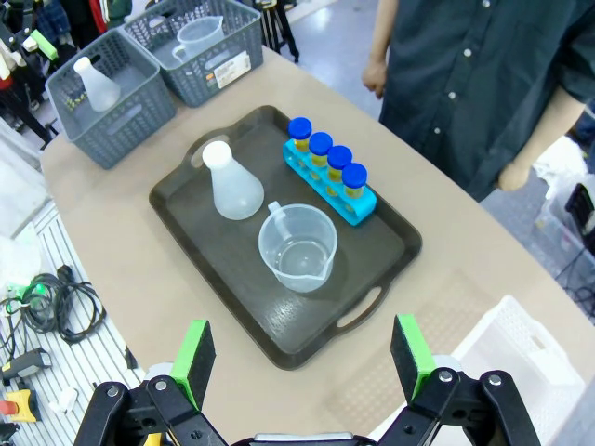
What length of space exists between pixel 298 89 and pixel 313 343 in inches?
19.21

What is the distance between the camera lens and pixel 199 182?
0.584m

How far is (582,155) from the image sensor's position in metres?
1.415

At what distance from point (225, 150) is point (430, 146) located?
44.8cm

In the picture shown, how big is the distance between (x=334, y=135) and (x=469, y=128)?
0.848ft

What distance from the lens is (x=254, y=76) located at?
0.680 meters

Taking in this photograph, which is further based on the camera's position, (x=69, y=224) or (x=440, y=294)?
(x=69, y=224)

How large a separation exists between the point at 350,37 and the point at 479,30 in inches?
74.01

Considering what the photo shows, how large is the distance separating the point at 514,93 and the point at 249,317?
556mm

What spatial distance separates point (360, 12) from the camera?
213.7 cm

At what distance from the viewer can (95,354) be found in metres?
0.614

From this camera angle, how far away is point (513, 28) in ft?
1.221

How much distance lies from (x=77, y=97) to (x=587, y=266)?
2.198 metres

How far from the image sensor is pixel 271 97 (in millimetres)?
651

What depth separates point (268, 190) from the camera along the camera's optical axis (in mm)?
564

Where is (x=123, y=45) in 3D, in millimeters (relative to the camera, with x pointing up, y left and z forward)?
(463, 440, 678)

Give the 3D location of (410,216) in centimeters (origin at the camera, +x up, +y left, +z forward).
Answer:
(2.0, -18.3, 52.9)

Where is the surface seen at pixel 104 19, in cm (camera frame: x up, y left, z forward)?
(99.6, 92.0, 119.1)

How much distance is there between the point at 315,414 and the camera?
43.2cm

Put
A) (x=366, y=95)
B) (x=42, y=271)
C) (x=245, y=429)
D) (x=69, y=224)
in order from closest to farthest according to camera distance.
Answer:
(x=245, y=429)
(x=69, y=224)
(x=42, y=271)
(x=366, y=95)

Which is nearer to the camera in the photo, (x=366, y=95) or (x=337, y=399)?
(x=337, y=399)

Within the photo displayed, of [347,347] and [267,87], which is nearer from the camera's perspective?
[347,347]

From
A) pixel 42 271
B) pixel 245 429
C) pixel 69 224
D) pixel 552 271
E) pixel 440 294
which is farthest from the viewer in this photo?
pixel 552 271
